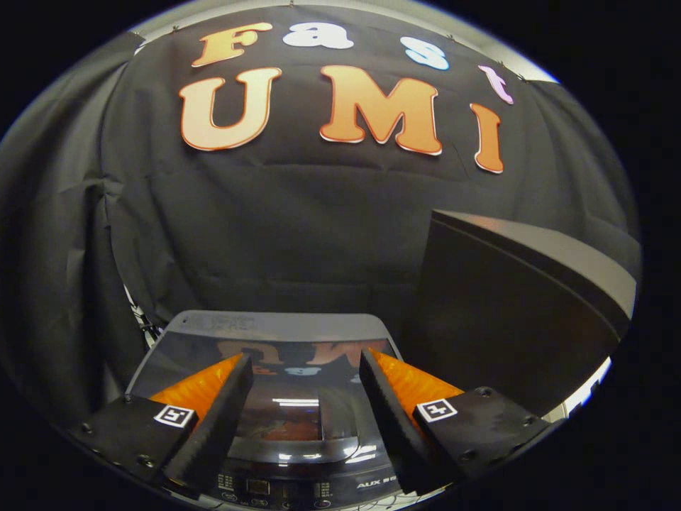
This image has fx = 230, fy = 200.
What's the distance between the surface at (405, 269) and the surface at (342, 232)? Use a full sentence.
Measured point to point, the surface at (405, 269) and the surface at (342, 232) are 26.5cm apart.

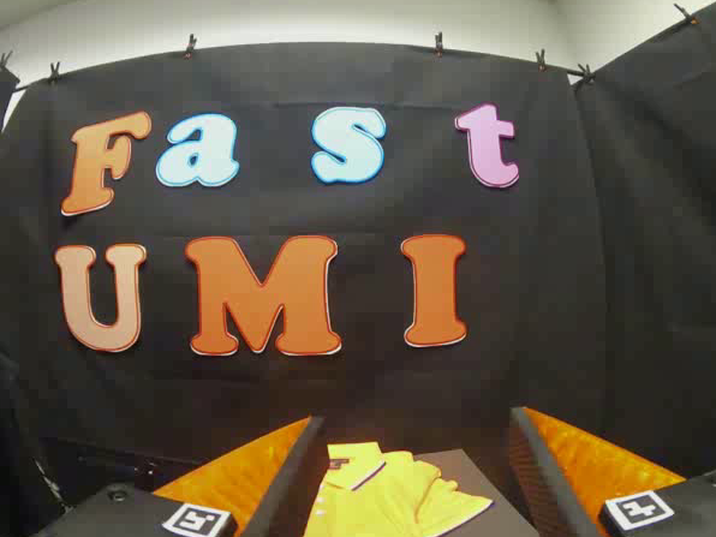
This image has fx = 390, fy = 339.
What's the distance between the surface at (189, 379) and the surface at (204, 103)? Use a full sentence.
Measured point to point, the surface at (189, 379) and the surface at (204, 103) are 88.4cm apart.

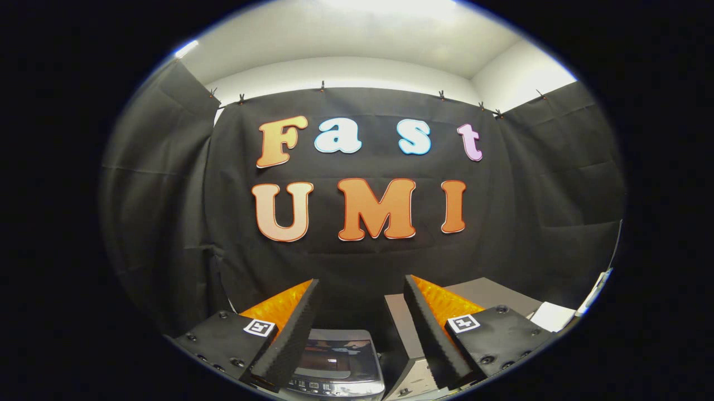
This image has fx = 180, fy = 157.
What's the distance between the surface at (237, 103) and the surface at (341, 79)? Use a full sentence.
Measured point to point, the surface at (237, 103) and the surface at (341, 79) are 91.3cm apart.

